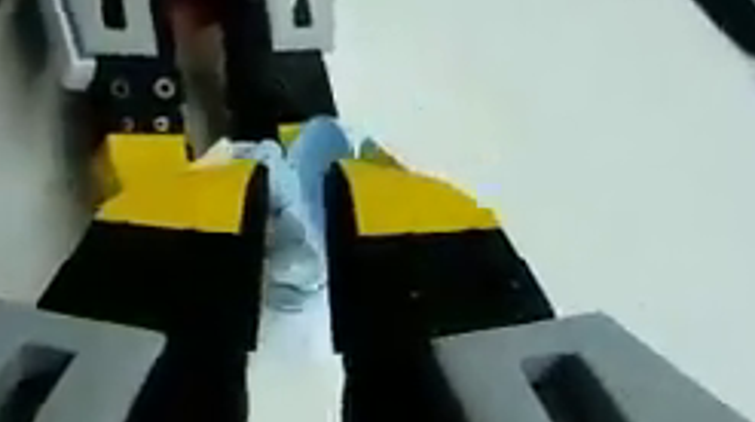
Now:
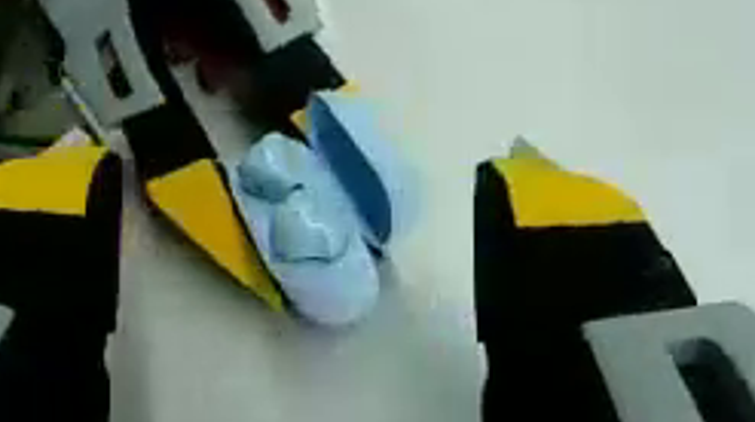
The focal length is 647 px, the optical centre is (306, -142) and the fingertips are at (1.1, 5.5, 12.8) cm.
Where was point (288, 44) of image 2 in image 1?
[298, 52]
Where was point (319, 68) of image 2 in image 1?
[318, 90]
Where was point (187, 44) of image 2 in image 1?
out of view
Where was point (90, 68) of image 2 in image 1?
out of view
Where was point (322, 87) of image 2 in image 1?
[322, 112]
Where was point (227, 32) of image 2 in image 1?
[226, 1]
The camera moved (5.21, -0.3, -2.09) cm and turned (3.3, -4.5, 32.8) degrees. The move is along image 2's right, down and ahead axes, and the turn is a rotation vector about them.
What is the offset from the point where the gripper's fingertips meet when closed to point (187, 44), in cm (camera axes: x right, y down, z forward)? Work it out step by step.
Match in image 1: out of view, so can't triangulate
Estimated depth ≈ 23.5 cm
Right of the camera ≈ -4.5 cm
Down from the camera ≈ 7.0 cm
Offset = (right, down, depth) - fingertips = (-4.5, 7.0, 23.5) - (1.1, 5.5, 12.8) = (-5.6, 1.5, 10.7) cm
Between the fingers? no
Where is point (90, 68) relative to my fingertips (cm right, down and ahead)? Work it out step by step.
Match in image 1: out of view, so can't triangulate
Estimated depth ≈ 18.6 cm
Right of the camera ≈ -6.7 cm
Down from the camera ≈ 6.5 cm
Offset = (right, down, depth) - fingertips = (-6.7, 6.5, 18.6) - (1.1, 5.5, 12.8) = (-7.8, 1.0, 5.8) cm
Between the fingers? no
